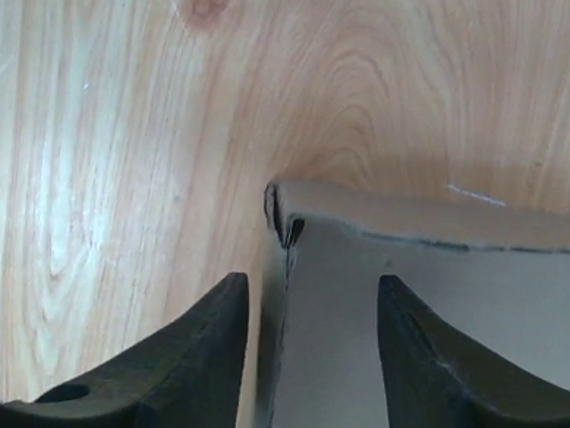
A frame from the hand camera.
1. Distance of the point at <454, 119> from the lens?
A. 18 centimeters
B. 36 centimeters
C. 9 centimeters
A
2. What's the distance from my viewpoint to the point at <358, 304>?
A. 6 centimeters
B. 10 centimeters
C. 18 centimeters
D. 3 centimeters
C
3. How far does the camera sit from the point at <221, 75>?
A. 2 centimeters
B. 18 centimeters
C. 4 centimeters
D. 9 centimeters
B
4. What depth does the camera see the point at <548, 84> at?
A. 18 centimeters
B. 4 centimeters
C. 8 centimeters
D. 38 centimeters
A
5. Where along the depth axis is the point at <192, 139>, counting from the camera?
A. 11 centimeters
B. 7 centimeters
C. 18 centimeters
C
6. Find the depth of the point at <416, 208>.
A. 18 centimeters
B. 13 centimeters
A
